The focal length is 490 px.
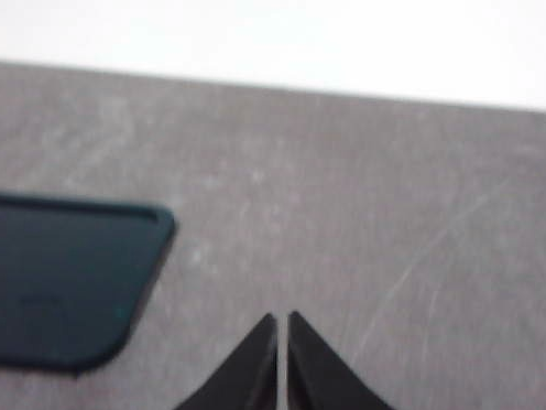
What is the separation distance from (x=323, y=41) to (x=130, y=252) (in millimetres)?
427

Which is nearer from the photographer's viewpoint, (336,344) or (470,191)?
(336,344)

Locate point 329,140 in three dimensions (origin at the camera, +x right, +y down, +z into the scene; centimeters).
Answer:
(6.4, -7.3, 56.3)

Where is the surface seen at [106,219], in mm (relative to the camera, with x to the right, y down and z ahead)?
(-130, 12, 389)

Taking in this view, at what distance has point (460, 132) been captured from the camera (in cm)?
61.1

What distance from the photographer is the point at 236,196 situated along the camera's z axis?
0.439 meters

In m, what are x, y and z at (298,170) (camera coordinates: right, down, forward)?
(0.026, -0.035, 0.494)

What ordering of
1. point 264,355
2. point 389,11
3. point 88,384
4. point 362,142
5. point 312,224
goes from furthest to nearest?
point 389,11 → point 362,142 → point 312,224 → point 88,384 → point 264,355

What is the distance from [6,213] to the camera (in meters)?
0.388

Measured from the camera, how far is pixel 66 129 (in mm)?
535

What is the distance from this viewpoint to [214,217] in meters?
0.408

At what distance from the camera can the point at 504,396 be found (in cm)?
26.8

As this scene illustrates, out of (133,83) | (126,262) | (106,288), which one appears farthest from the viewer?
(133,83)

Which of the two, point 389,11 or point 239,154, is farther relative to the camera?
point 389,11

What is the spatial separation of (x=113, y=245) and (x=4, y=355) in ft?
0.363

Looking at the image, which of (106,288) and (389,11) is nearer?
(106,288)

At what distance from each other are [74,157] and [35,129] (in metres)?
0.082

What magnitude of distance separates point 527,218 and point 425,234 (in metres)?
0.106

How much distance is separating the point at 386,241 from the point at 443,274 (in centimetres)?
5.2

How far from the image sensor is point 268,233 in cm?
39.3

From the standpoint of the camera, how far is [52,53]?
69.8cm

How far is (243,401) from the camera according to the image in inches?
3.19

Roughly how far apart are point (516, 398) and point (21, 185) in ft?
1.313
